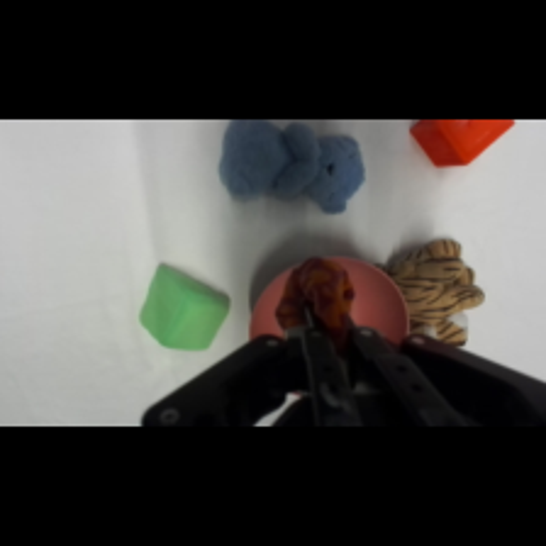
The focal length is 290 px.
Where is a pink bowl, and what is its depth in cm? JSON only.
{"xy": [379, 305], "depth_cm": 35.1}
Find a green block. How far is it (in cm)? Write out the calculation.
Location: (179, 310)
Edge pixels: (149, 298), (214, 331)
Size in pixels = sqrt((214 - 149)^2 + (331 - 298)^2) = 73 px
Actual size: about 8.8 cm
Depth = focal length * actual size / size in pixels = 290 * 8.8 / 73 = 35.0 cm
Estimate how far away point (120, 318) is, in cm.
38.0
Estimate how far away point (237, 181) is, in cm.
29.0
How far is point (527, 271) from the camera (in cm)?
37.6
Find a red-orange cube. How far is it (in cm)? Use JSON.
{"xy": [447, 142], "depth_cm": 28.9}
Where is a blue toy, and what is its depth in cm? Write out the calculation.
Location: (259, 157)
Edge pixels: (225, 154), (364, 177)
Size in pixels = sqrt((364 - 225)^2 + (177 - 154)^2) = 141 px
Actual size: about 14.4 cm
Depth = focal length * actual size / size in pixels = 290 * 14.4 / 141 = 29.6 cm
